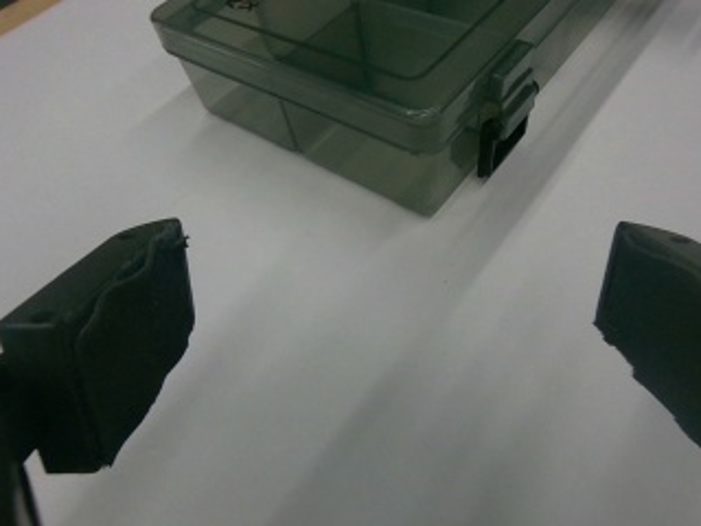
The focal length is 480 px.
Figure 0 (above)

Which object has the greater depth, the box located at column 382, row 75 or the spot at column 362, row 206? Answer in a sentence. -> Between the box located at column 382, row 75 and the spot at column 362, row 206, the object deeper in the scene is the spot at column 362, row 206.
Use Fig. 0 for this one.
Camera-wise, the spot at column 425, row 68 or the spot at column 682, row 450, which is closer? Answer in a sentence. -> Of the spot at column 425, row 68 and the spot at column 682, row 450, nearest the camera position is the spot at column 682, row 450.
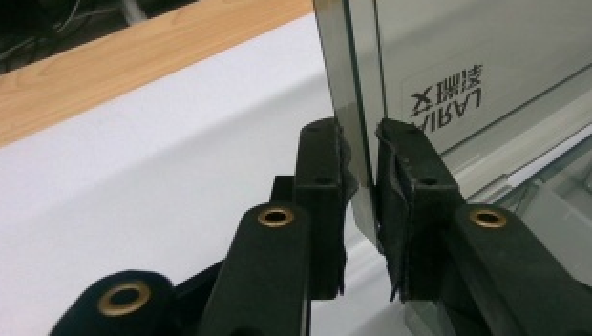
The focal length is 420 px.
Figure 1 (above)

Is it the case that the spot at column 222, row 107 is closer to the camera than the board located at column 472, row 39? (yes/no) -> no
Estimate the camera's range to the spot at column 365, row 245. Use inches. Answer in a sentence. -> From the lens, the spot at column 365, row 245 is about 6.2 in away.
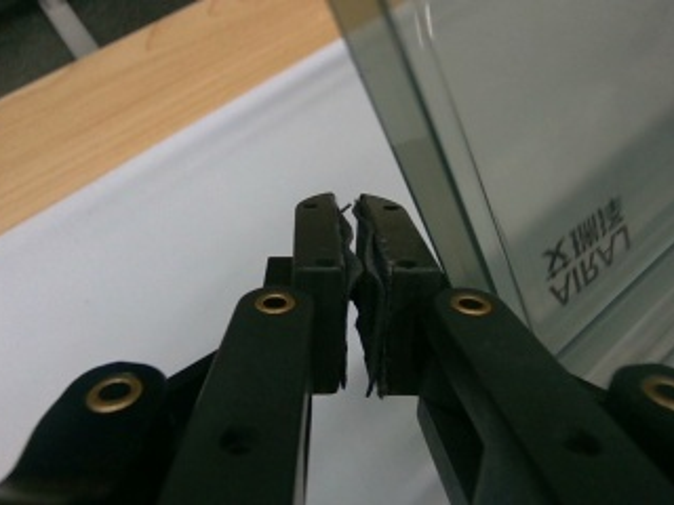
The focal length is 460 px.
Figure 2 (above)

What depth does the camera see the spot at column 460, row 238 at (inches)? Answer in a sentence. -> From the viewpoint of this photo, the spot at column 460, row 238 is 4.3 in away.
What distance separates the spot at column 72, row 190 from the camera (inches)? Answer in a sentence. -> The depth of the spot at column 72, row 190 is 7.9 in.
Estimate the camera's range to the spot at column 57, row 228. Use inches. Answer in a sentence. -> The spot at column 57, row 228 lies at roughly 6.6 in from the camera.
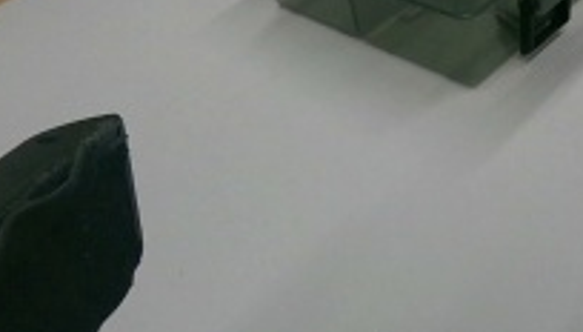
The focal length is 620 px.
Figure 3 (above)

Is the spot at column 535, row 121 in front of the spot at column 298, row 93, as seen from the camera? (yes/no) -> yes
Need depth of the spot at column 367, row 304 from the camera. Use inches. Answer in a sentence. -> The camera sees the spot at column 367, row 304 at a depth of 7.0 in.
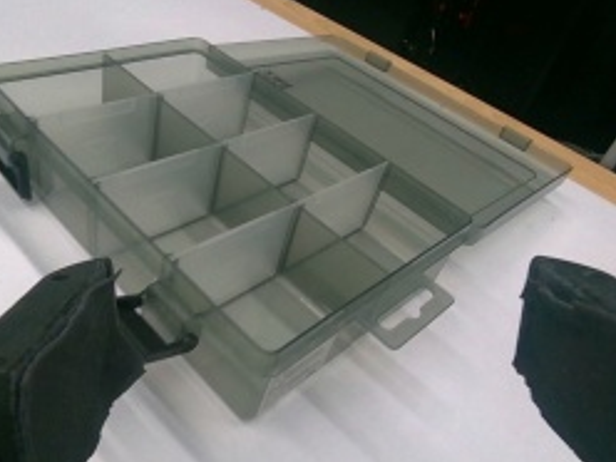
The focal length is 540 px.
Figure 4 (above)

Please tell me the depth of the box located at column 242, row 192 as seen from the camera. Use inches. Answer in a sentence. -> The camera sees the box located at column 242, row 192 at a depth of 9.5 in.
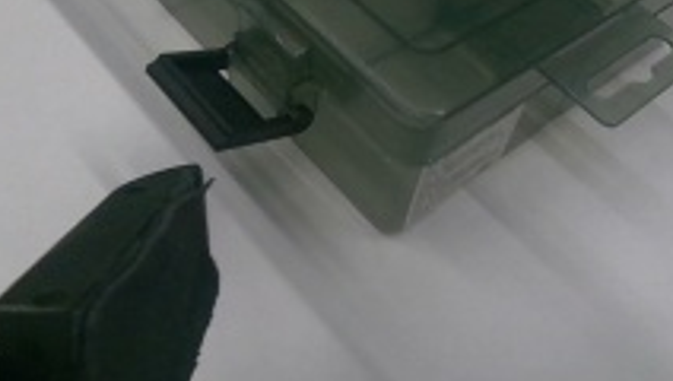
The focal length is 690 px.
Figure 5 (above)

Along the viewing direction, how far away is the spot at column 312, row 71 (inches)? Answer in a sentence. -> The range from the camera to the spot at column 312, row 71 is 5.7 in.
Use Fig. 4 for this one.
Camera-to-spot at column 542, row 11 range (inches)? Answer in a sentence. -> The depth of the spot at column 542, row 11 is 65.8 in.
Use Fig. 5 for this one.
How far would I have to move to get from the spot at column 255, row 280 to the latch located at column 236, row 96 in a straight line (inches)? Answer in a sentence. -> The estimated distance from the latch located at column 236, row 96 to the spot at column 255, row 280 is 1.6 in.
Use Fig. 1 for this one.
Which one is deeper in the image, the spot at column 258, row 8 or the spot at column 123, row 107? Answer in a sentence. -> Depth comparison of the spot at column 123, row 107 and the spot at column 258, row 8: the farther is the spot at column 258, row 8.
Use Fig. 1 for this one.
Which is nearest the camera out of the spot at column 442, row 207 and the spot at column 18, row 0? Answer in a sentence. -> Between the spot at column 442, row 207 and the spot at column 18, row 0, the one that comes first in depth is the spot at column 442, row 207.
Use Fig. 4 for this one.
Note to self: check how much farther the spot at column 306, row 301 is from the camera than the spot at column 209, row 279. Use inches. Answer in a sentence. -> Relative to the spot at column 209, row 279, the spot at column 306, row 301 is further back by 1.3 in.
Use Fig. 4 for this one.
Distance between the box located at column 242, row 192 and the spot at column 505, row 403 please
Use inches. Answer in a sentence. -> distance from the box located at column 242, row 192 to the spot at column 505, row 403 is roughly 5.6 in
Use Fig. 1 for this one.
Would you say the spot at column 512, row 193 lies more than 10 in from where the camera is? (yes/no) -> no
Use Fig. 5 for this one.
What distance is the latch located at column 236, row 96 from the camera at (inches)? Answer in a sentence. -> The range from the camera to the latch located at column 236, row 96 is 6.0 in.
